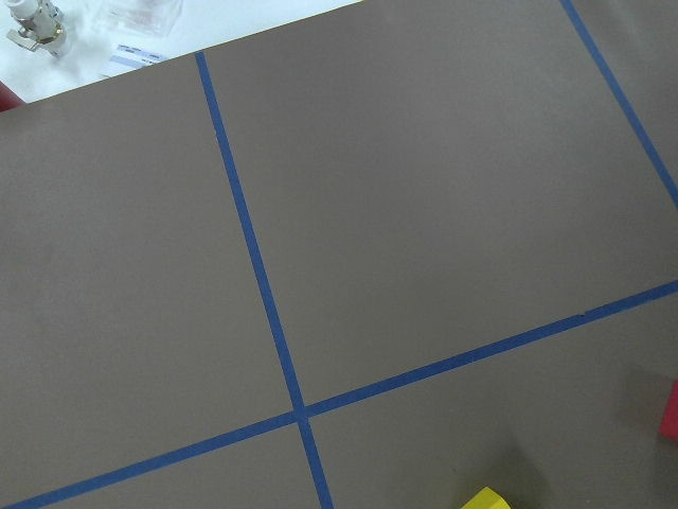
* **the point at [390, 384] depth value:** 44.4 centimeters.
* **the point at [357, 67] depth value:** 53.0 centimeters.
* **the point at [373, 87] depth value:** 52.3 centimeters.
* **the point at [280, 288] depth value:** 47.3 centimeters.
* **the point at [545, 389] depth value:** 43.6 centimeters.
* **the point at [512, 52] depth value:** 52.5 centimeters.
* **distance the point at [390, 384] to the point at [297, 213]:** 18.7 centimeters.
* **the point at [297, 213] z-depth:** 49.1 centimeters.
